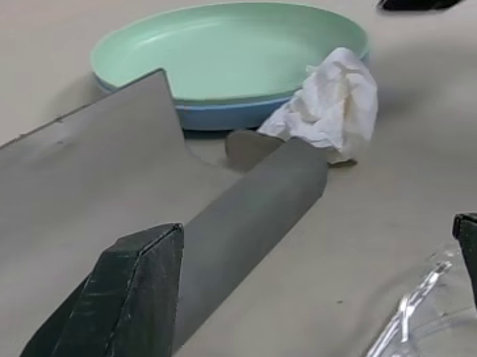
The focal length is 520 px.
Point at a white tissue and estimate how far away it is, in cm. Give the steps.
Pixel: (330, 112)
Opposite edges: (300, 88), (368, 142)
Apparent size = sqrt((368 - 300)**2 + (142 - 88)**2) = 87 px
Physical size ~ 4.4 cm
Depth = focal length * physical size / apparent size = 520 * 4.4 / 87 = 26.3 cm
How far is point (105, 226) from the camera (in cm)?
22.9
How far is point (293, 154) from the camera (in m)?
0.235
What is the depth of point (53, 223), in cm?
22.1
